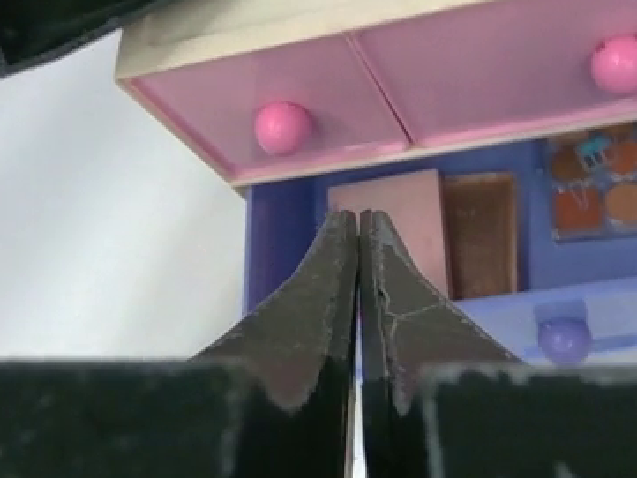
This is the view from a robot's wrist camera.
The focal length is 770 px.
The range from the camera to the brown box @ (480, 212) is 13.6 inches.
